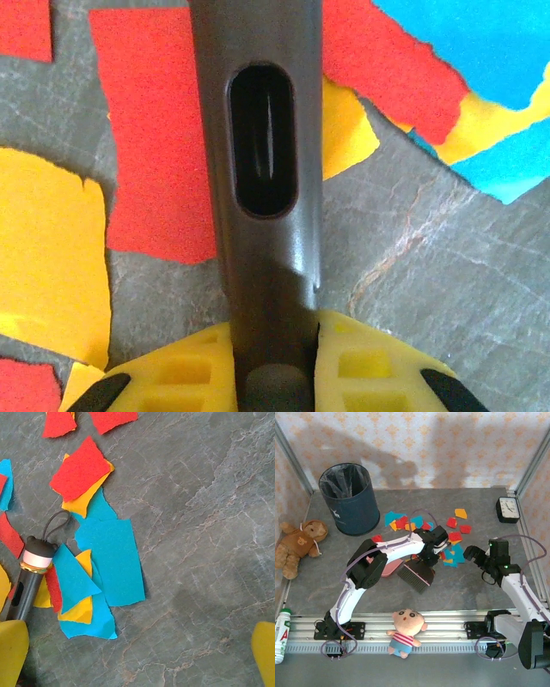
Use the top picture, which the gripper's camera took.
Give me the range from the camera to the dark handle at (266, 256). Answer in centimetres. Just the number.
6.4
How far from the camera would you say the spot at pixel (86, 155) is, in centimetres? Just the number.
8.3
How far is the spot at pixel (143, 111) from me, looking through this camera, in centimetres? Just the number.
8.0
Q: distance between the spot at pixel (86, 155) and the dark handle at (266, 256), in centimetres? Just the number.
5.4
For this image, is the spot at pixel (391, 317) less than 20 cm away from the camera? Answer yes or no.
Yes
